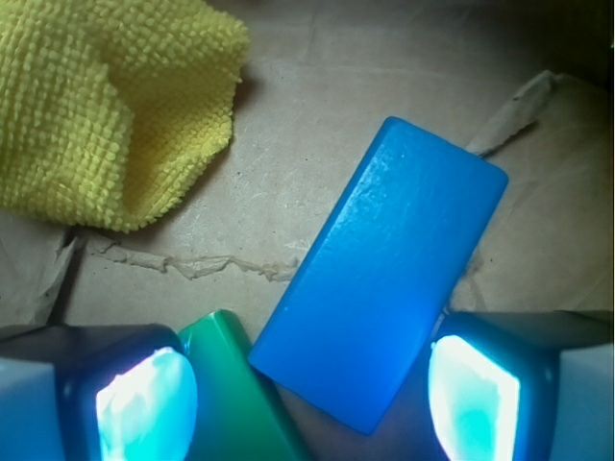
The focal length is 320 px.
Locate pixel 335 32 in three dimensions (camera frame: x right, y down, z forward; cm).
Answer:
(1.3, -5.9, 9.0)

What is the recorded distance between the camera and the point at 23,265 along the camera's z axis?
82 mm

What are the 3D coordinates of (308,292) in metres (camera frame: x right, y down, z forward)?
(0.003, 0.012, 0.066)

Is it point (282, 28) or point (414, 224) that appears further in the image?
point (282, 28)

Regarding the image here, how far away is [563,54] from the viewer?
0.268 ft

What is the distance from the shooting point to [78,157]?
2.51 inches

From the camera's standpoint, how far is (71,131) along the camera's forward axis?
0.06m

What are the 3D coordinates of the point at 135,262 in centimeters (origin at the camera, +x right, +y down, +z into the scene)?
(-4.2, 0.8, 8.4)

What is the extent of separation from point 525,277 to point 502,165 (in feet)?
0.10

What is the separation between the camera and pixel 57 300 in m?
0.08

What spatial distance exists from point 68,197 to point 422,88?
94 millimetres

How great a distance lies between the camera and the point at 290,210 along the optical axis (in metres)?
0.09

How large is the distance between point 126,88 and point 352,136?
0.06 meters

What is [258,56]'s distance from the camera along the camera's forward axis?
9.2 centimetres

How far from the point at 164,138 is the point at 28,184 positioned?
3.2 cm

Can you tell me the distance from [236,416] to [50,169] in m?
0.07

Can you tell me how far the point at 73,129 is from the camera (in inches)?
2.42

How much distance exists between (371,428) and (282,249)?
0.150ft

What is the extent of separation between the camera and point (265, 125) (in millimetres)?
90

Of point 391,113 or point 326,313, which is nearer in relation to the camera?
point 326,313
